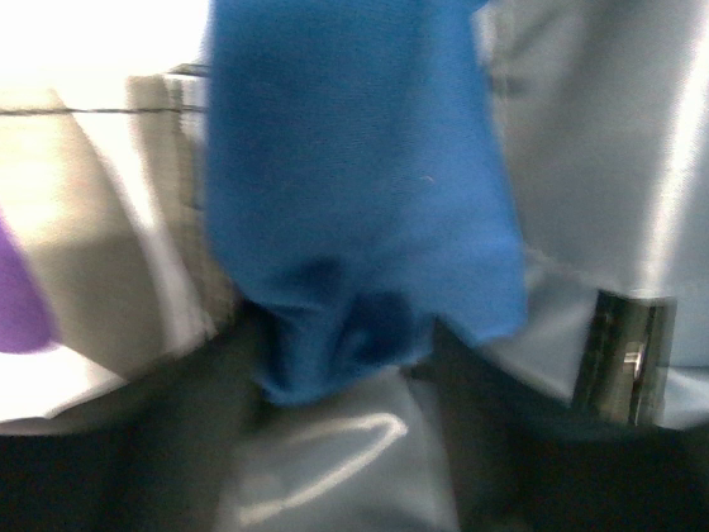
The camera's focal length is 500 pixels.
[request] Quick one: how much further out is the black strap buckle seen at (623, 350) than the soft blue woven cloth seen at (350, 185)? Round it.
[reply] roughly 4 centimeters
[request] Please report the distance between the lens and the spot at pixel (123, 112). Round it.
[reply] roughly 9 centimeters
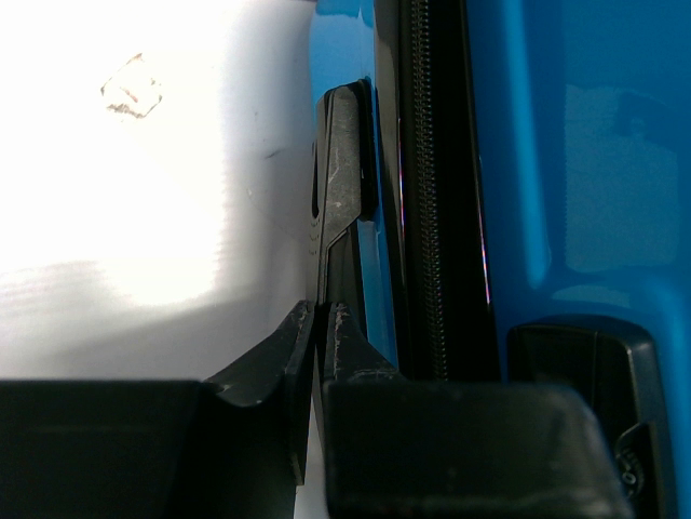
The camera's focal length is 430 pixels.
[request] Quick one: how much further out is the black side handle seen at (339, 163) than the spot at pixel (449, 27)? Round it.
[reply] roughly 2 centimeters
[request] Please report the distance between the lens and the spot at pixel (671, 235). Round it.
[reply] roughly 10 centimeters
